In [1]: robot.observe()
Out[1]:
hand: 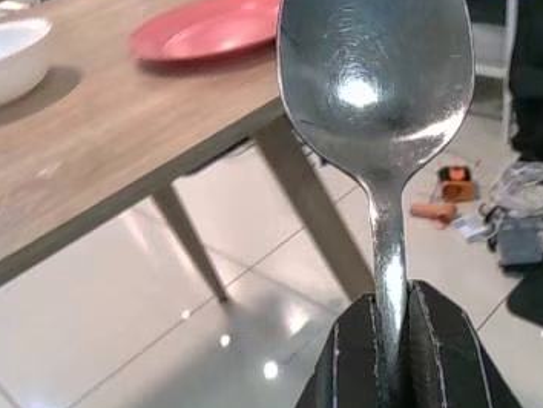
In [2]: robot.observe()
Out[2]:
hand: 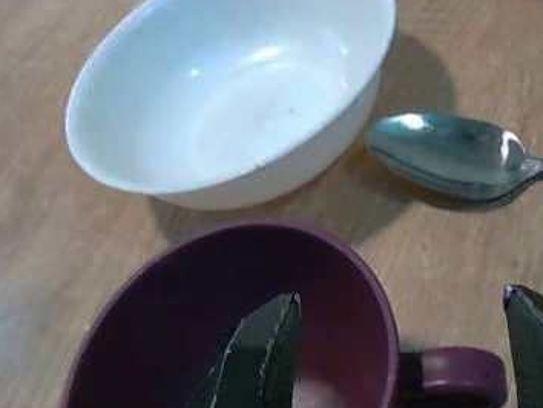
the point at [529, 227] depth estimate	219 millimeters
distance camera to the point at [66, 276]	300 millimeters
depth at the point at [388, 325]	150 millimeters
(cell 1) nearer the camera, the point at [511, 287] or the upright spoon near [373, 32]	The upright spoon near [373, 32]
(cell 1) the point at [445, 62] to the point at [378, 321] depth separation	31 millimeters
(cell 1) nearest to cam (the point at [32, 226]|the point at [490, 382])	The point at [490, 382]
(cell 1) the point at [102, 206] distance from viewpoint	394 millimeters
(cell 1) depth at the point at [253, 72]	522 millimeters
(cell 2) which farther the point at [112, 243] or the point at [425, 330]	The point at [112, 243]
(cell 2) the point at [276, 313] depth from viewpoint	95 millimeters
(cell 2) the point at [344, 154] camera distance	275 millimeters
